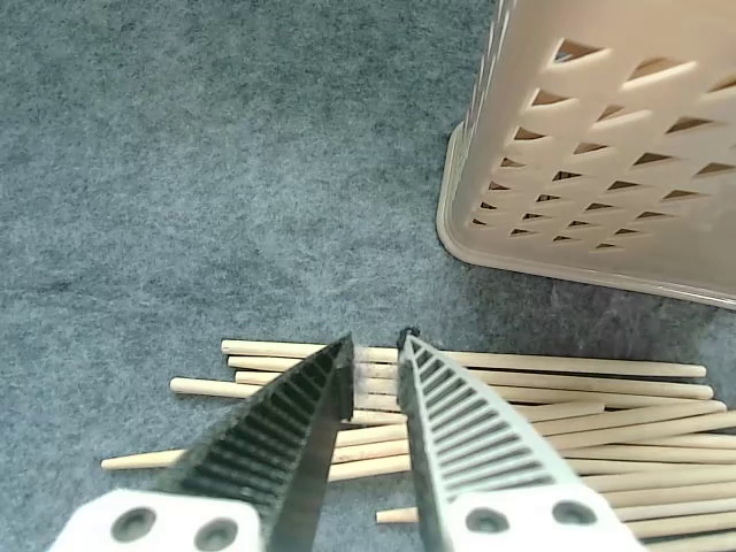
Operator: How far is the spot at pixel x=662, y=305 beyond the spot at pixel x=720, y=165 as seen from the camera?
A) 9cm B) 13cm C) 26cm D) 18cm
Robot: A)
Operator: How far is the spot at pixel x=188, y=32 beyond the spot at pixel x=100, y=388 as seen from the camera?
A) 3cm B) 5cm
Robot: B)
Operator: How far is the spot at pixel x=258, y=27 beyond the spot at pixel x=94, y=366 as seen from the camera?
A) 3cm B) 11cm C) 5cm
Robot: C)
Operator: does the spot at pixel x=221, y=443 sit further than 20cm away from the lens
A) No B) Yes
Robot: A)
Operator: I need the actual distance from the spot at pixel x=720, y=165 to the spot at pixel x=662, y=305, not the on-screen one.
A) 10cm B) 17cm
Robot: A)
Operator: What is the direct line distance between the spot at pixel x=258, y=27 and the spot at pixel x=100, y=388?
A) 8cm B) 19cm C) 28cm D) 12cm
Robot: B)
